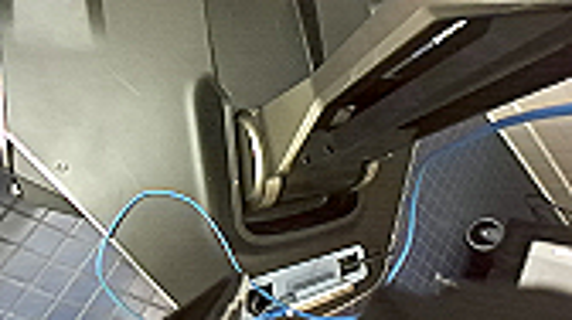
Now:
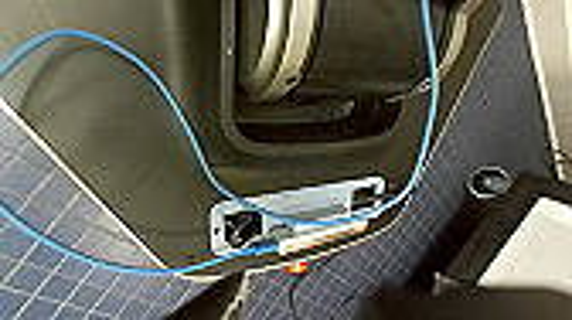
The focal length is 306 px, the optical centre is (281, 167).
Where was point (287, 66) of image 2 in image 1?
[270, 187]
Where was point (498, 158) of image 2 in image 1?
[489, 210]
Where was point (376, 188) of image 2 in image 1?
[358, 255]
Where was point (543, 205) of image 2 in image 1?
[538, 249]
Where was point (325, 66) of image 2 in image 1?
[294, 183]
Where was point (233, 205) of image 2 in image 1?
[250, 283]
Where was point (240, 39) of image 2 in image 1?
[241, 175]
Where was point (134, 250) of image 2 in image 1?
out of view
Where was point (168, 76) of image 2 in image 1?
[200, 202]
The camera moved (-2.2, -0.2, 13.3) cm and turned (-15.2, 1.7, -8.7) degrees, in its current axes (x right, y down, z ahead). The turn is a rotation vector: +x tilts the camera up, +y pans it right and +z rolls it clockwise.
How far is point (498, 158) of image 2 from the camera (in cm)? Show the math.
Match in image 1: (489, 210)
Lens distortion: small
Without the rotation = (489, 210) rotated by (15.2, -1.7, 8.7) degrees = (471, 158)
Parallax in x = 471 - 498 = -27 px
Pixels from centre = 471 - 281 = 190 px
Depth = (focal length · move right - pixels from centre · move ahead) / parallax = (306 · (-2.2) - 190 · 13.3) / (-27) = (-673.2 - 2527) / (-27) = -3200.2 / (-27) = 118.5 cm
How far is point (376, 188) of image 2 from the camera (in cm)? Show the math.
Match in image 1: (358, 255)
Lens distortion: small
Without the rotation = (358, 255) rotated by (15.2, -1.7, 8.7) degrees = (338, 181)
Parallax in x = 338 - 376 = -38 px
Pixels from centre = 338 - 281 = 57 px
Depth = (focal length · move right - pixels from centre · move ahead) / parallax = (306 · (-2.2) - 57 · 13.3) / (-38) = (-673.2 - 758.1) / (-38) = -1431.3 / (-38) = 37.7 cm
